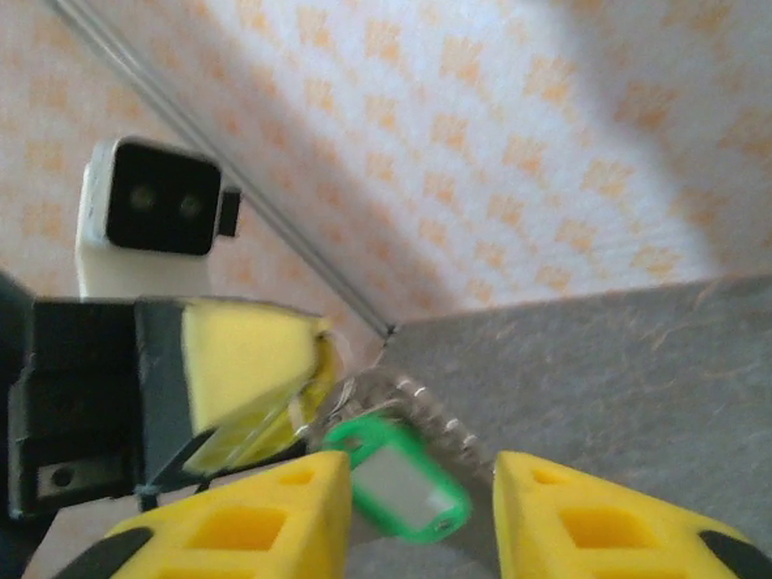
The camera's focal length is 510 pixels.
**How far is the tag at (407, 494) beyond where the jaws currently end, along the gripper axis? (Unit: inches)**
Approximately 1.1 inches.

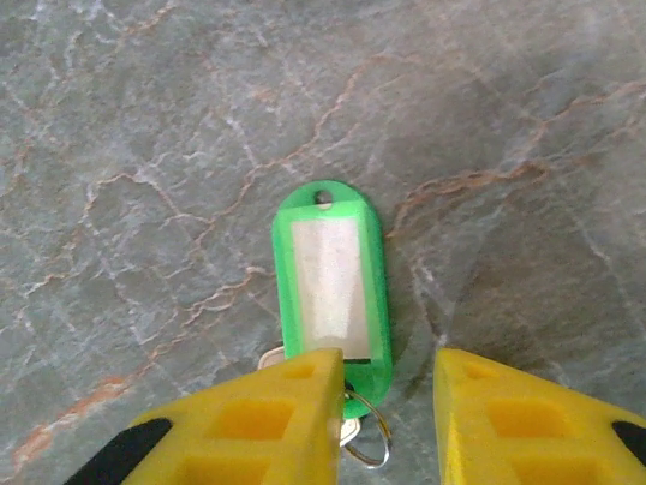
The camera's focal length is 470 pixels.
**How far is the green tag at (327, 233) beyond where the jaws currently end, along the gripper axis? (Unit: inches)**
Approximately 0.4 inches.

